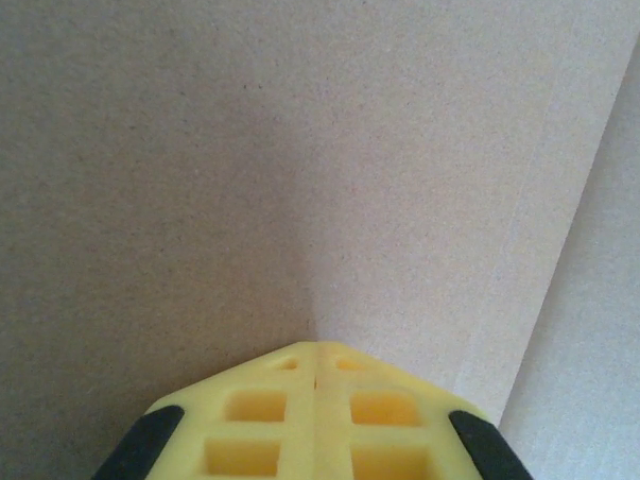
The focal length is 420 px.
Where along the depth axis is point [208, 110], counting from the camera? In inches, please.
It's 2.6 inches away.
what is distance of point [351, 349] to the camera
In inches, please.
Point [351, 349] sits about 3.4 inches away.
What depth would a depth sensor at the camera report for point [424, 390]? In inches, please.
Maybe 2.8 inches.
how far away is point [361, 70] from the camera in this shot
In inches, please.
Roughly 3.2 inches from the viewpoint.
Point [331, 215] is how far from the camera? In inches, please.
3.5 inches, roughly.
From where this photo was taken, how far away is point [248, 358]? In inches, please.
Around 3.4 inches.
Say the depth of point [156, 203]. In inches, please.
Looks like 2.5 inches.
